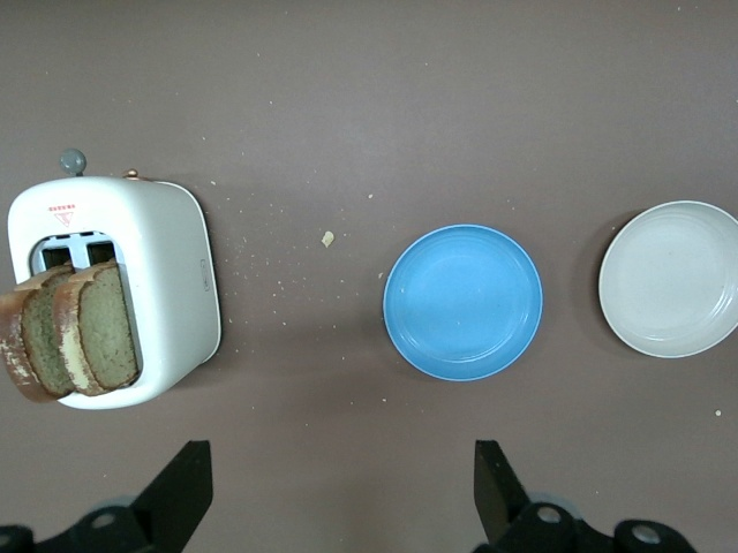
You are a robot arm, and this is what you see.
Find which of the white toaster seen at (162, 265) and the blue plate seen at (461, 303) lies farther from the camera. The blue plate.
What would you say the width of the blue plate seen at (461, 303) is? 19.7 cm.
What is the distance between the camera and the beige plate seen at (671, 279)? 56.7 cm.
